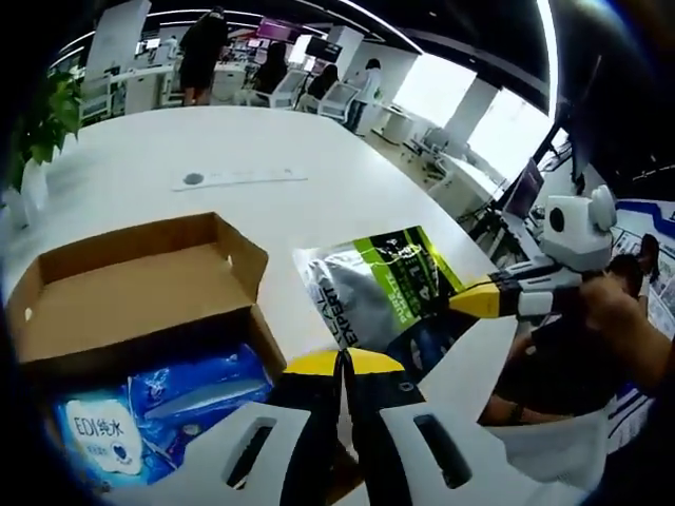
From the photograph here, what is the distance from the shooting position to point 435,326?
0.545 ft

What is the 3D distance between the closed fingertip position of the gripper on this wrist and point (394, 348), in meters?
0.043

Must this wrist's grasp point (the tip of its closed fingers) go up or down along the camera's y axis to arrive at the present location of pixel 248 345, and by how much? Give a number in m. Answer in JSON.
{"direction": "down", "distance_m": 0.029}

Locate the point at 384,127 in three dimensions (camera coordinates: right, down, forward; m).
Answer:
(0.862, -2.732, 4.308)

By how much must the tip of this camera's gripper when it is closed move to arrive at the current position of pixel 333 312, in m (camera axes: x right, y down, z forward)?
(-0.004, -0.013, 0.010)

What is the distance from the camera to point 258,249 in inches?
6.18

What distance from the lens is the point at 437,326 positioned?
0.168m

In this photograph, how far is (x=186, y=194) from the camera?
0.303m

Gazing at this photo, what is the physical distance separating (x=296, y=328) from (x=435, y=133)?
470.5 centimetres

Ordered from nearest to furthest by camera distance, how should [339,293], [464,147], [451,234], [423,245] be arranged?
[339,293] → [423,245] → [451,234] → [464,147]

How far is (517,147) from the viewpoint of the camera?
3098 mm

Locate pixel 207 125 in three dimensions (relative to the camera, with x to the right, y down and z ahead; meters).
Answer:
(-0.416, -0.378, 0.499)

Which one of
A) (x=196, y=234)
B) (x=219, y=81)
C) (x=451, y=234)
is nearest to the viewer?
(x=196, y=234)

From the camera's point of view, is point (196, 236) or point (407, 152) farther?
point (407, 152)

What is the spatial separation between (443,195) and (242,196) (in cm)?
279.6

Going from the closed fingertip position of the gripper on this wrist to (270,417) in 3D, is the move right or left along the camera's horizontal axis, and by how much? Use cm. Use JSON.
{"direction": "left", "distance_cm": 2.0}

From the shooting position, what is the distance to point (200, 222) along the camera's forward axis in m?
0.229

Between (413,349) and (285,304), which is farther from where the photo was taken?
(285,304)

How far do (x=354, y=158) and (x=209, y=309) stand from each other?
2.152ft

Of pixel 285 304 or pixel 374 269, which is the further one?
pixel 285 304

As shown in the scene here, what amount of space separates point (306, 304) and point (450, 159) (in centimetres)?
217.0

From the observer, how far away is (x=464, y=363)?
0.294 meters

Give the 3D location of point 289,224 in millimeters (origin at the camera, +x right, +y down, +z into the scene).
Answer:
(-91, -45, 356)

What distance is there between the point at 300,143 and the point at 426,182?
3284mm

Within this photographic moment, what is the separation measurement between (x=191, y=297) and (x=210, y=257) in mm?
78

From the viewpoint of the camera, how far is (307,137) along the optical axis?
66.9 centimetres

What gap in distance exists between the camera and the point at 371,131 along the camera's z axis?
442.2 cm
